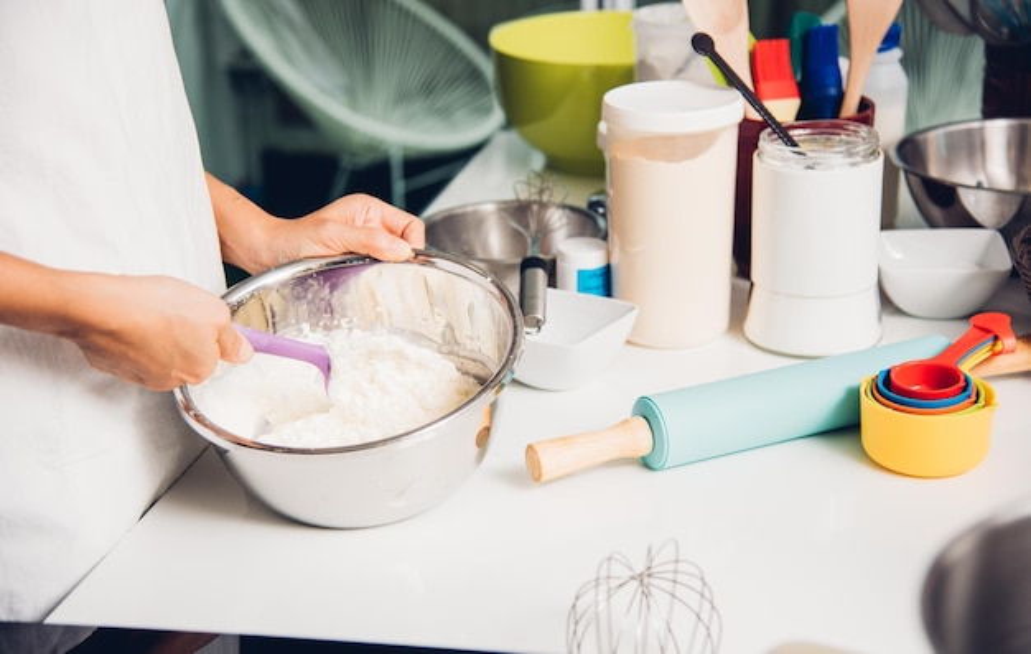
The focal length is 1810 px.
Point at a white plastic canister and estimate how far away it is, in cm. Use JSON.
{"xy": [672, 206], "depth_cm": 138.2}
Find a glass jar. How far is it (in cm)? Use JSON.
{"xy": [816, 239], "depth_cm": 136.8}
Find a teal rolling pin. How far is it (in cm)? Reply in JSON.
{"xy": [730, 412], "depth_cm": 126.0}
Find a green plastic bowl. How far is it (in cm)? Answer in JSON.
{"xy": [562, 79], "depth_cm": 176.2}
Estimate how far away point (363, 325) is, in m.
1.361
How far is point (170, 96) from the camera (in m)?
1.241
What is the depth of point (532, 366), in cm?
135.9
